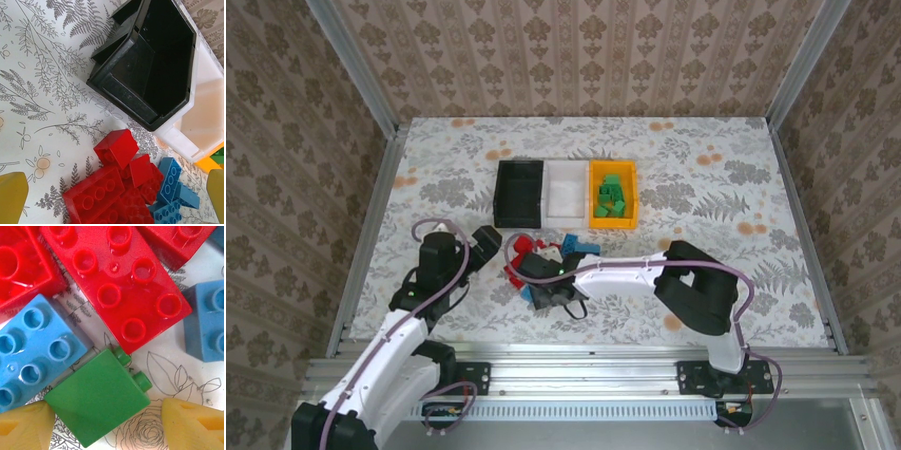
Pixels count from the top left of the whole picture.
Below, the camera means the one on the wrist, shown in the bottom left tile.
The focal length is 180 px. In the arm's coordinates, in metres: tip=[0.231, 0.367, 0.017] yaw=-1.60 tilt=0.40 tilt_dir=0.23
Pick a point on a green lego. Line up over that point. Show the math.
Green lego: pixel (98, 400)
Going straight down, the gripper lands at: (108, 407)
Error right in the image ~ -0.003 m
Error up in the image ~ 0.008 m
Image right, in the arm's axes = (cos(yaw), sin(yaw)) = (cos(-1.60), sin(-1.60)) = (-0.029, -1.000)
Image up, in the arm's axes = (-sin(yaw), cos(yaw)) = (1.000, -0.029)
Move = error right * image right + error up * image up = -0.003 * (-0.029, -1.000) + 0.008 * (1.000, -0.029) = (0.008, 0.003) m
Target = tip + move = (0.231, 0.367) + (0.008, 0.003) = (0.239, 0.370) m
Distance to move = sqrt(0.008**2 + 0.003**2) = 0.009 m
Lined up already (within 0.02 m)? 0.009 < 0.02, so yes
